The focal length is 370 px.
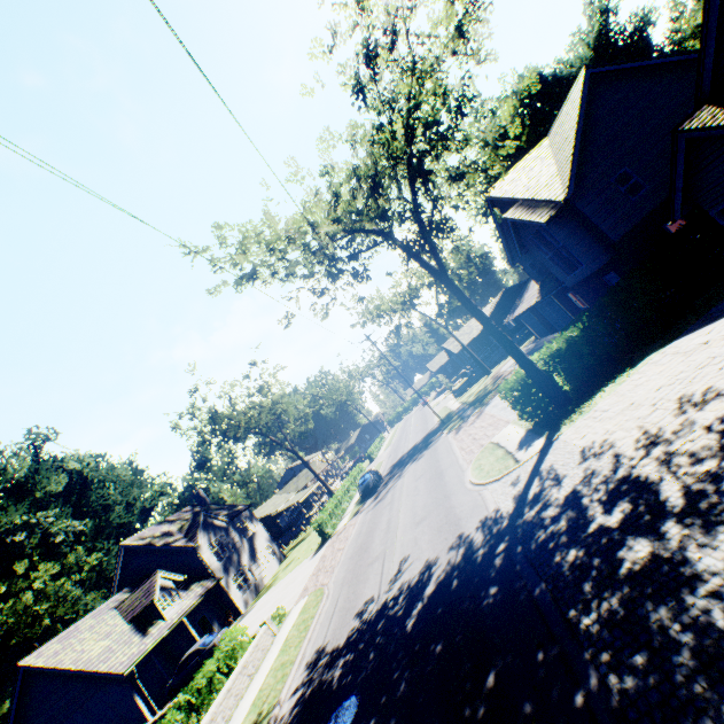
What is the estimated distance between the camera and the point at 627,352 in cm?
1510

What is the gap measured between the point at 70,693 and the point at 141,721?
4.79m

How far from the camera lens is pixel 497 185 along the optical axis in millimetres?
24688

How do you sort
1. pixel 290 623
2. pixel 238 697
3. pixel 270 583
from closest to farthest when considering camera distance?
1. pixel 238 697
2. pixel 290 623
3. pixel 270 583

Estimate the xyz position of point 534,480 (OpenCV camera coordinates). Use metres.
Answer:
(5.43, 3.73, 11.56)

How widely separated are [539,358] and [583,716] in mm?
12906

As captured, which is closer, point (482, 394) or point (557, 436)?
point (557, 436)

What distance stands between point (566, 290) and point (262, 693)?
2814 cm

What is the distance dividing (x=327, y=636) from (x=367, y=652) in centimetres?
392

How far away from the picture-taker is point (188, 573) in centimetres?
3156

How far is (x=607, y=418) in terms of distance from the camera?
1158 cm

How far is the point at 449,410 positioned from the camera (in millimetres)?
42580

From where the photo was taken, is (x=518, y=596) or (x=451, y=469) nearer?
(x=518, y=596)

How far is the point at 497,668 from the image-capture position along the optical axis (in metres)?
6.53

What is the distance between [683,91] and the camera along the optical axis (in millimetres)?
18781

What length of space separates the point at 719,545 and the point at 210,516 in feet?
125

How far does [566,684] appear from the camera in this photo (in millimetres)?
5355

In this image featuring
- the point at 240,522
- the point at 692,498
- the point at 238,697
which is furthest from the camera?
the point at 240,522

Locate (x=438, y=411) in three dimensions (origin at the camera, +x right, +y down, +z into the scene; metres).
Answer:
(10.49, 6.74, 49.99)

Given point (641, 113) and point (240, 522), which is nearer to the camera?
point (641, 113)

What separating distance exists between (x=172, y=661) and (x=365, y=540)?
720 inches

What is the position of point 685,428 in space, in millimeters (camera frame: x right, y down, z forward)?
(7336, 1512, 8307)

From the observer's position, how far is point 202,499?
140ft
